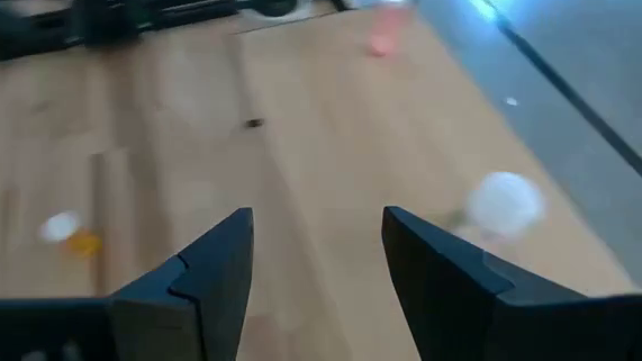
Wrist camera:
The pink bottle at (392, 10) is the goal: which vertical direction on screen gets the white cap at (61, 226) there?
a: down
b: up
b
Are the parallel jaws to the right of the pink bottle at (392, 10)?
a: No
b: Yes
a
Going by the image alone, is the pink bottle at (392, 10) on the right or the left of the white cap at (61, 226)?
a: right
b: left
a
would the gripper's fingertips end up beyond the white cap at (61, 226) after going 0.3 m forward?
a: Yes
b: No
a
